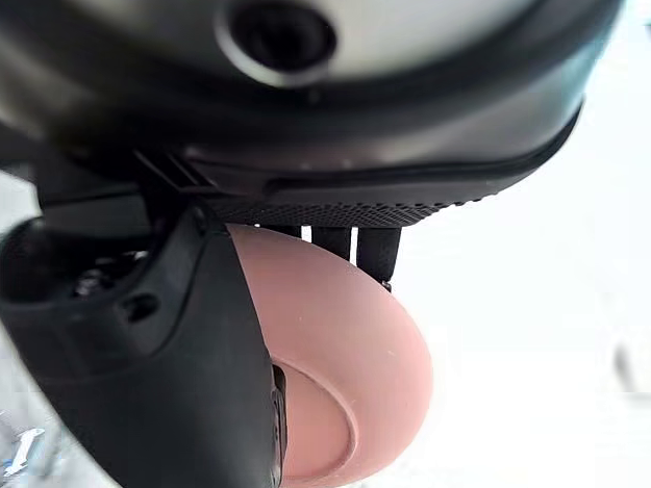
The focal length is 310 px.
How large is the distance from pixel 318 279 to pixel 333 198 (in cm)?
5.0

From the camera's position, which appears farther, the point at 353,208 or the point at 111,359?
the point at 353,208

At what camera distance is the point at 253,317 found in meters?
0.07

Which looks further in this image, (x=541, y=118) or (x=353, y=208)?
(x=353, y=208)

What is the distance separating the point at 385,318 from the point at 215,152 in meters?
0.09

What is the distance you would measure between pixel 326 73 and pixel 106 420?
6.5 cm

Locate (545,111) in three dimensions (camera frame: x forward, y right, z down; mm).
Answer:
(56, 39, -23)

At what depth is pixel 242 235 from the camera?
4.78 inches

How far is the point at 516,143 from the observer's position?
6.1 centimetres

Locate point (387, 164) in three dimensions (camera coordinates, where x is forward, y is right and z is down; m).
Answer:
(0.062, 0.012, -0.015)

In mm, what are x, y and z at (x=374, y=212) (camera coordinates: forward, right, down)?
(86, 13, -9)

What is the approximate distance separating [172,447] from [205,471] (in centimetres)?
1.1

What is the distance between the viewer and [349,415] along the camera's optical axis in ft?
0.41

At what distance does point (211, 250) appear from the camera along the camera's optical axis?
0.201 feet

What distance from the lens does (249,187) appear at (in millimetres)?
64

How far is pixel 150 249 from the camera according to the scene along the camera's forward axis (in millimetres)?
51

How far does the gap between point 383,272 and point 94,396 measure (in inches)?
4.33

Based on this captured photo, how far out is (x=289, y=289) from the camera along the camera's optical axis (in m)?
0.11

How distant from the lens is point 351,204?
0.254 ft
